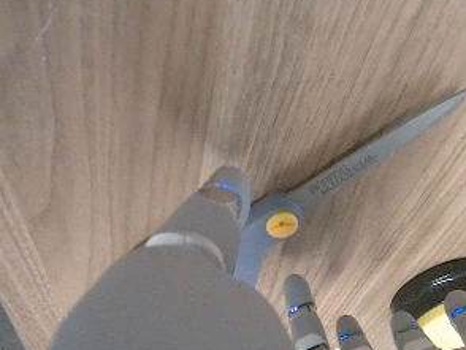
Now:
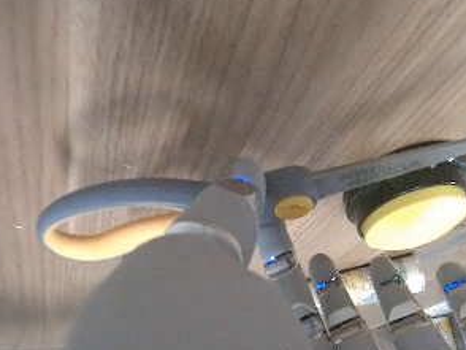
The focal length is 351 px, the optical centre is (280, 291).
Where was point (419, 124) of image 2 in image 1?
[444, 248]
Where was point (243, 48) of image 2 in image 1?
[298, 225]
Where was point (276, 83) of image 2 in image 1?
[323, 240]
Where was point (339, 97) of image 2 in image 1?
[373, 241]
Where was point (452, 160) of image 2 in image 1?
out of view
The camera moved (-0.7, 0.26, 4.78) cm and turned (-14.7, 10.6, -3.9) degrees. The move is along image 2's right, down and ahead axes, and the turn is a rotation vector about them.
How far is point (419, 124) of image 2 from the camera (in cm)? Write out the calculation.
Same point in image 1: (444, 248)
Lens distortion: small, but non-square pixels can throw off triangulation
Depth by eye ≈ 20.0 cm
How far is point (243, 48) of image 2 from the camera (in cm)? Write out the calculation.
Same point in image 1: (298, 225)
Lens distortion: small, but non-square pixels can throw off triangulation
Depth by eye ≈ 14.0 cm
